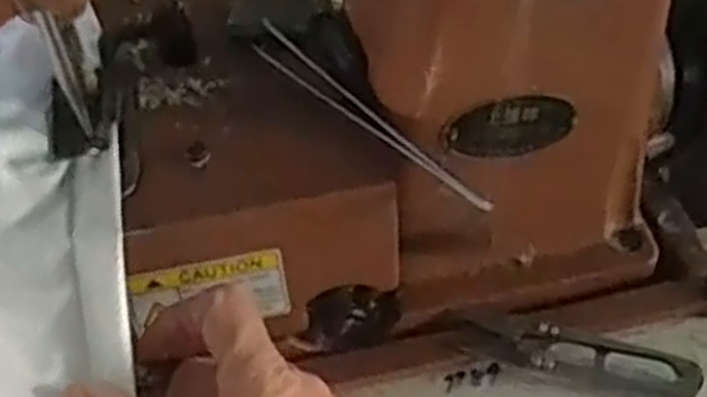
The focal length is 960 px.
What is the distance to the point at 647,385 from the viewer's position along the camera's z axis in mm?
392

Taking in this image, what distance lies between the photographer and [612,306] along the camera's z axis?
419 millimetres

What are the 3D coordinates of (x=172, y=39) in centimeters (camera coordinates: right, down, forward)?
(-8.0, -7.0, 42.2)

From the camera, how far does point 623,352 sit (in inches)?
15.69

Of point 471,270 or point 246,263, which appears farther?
point 471,270

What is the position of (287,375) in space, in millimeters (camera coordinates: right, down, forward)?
(-22, 60, 323)

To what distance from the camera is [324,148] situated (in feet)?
1.295

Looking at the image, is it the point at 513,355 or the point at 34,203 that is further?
the point at 513,355

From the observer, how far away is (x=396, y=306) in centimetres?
41.6

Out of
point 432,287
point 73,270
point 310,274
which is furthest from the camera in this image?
point 432,287

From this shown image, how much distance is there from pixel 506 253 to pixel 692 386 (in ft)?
0.310

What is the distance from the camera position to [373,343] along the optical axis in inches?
16.25

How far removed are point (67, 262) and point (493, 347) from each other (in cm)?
18.0

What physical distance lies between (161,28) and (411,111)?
0.124 meters

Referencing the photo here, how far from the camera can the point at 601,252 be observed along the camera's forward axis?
42.9 centimetres

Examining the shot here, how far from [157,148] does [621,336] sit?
0.686ft

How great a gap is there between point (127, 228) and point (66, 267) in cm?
2.6

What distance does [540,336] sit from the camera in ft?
1.345

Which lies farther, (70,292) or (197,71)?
(197,71)

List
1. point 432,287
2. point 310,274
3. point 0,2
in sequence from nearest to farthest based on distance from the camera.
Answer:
point 0,2, point 310,274, point 432,287

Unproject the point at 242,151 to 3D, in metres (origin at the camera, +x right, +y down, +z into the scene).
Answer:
(-0.044, -0.019, 0.380)

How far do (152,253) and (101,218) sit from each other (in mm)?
23

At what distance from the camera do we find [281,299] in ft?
1.271
